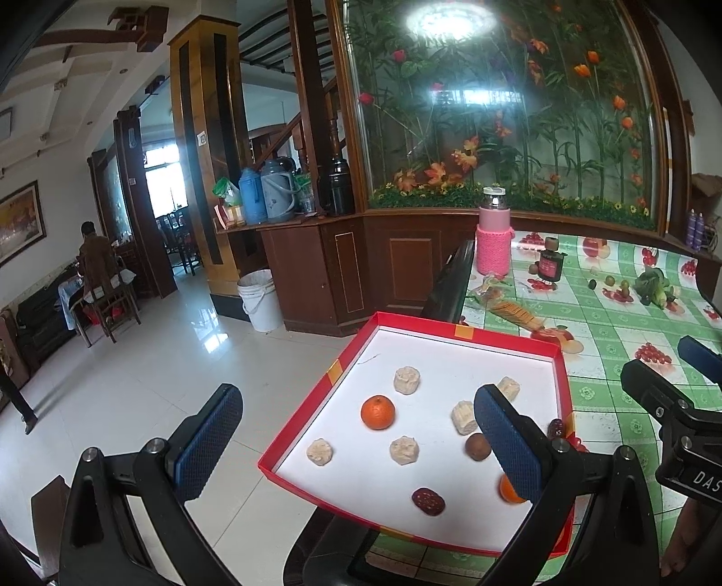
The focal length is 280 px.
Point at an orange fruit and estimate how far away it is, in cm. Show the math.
Pixel: (377, 409)
Opposite edges: (360, 412), (395, 412)
Apparent size = 395 − 360 = 35 px
Physical size ≈ 3.2 cm
Depth = focal length × physical size / apparent size = 280 × 3.2 / 35 = 25.6 cm
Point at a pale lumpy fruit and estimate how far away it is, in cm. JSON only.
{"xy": [407, 379], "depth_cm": 27.9}
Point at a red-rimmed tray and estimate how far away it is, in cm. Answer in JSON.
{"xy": [362, 485], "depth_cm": 20.0}
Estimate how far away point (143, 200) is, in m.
2.42
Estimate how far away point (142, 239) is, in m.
2.51
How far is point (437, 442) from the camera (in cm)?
22.9
